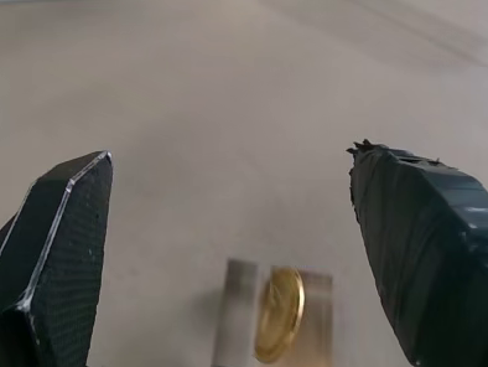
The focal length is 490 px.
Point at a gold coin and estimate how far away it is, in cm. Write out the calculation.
Pixel: (283, 294)
Endpoints: (274, 361), (287, 268)
Size in pixels = sqrt((287 - 274)^2 + (361 - 268)^2) = 94 px
Real size ≈ 2.3 cm
Distance = focal length * real size / size in pixels = 490 * 2.3 / 94 = 12.0 cm
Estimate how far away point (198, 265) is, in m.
0.15
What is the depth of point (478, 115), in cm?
19.6
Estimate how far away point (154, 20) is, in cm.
24.0
